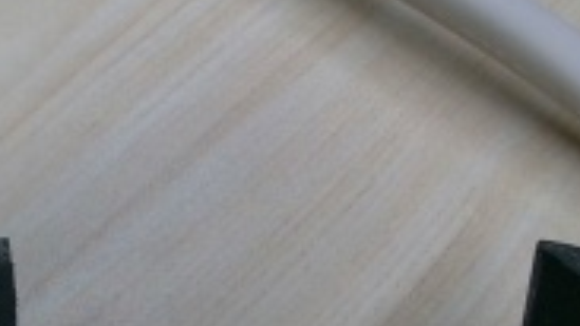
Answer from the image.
> Is the spot at [239, 257] or is the spot at [473, 137] the farther one from the camera?
The spot at [473, 137]
> How far from the camera would you say the spot at [385, 87] is?
14.6 centimeters
> How far is it from the spot at [239, 257] over to the spot at [461, 169]?
4.8 centimeters
> What is the distance between the camera and the spot at [353, 121]?
14.1 centimeters
